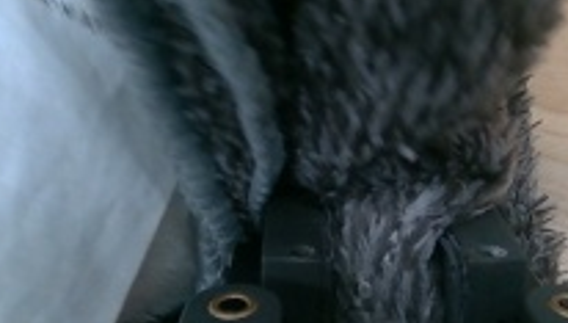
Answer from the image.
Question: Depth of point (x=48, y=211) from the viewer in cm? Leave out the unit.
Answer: 12.6

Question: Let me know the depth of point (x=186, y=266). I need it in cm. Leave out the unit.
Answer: 12.5

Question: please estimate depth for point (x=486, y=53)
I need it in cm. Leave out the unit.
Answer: 7.7

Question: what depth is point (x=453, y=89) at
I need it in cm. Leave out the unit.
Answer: 8.0

